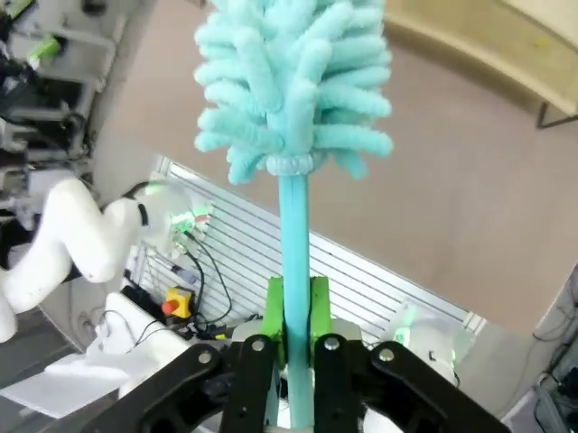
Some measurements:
(1) what depth is point (128, 267) at
Solution: 108.1 centimeters from the camera.
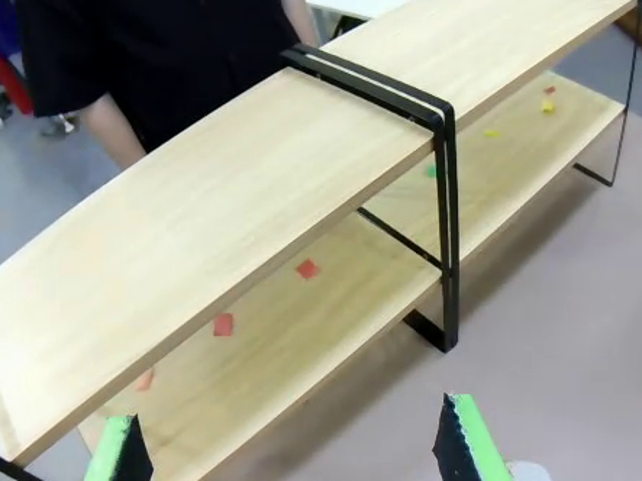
(2) what depth is point (597, 76) at
Solution: 241.1 centimeters from the camera.
